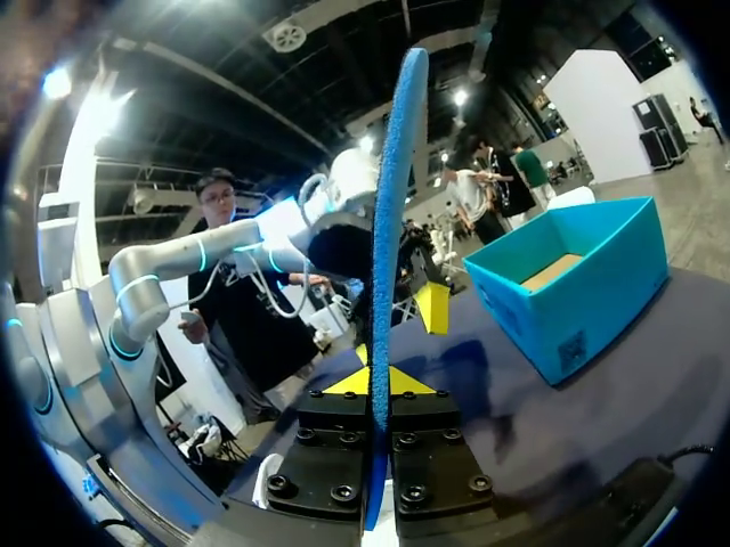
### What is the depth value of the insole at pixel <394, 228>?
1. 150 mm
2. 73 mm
2

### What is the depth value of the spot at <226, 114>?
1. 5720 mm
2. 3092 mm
2

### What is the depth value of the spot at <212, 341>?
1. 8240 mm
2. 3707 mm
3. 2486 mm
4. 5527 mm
3

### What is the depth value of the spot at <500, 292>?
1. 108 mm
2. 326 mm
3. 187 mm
2

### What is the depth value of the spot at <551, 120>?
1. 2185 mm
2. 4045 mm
2

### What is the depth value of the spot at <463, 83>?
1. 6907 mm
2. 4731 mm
2

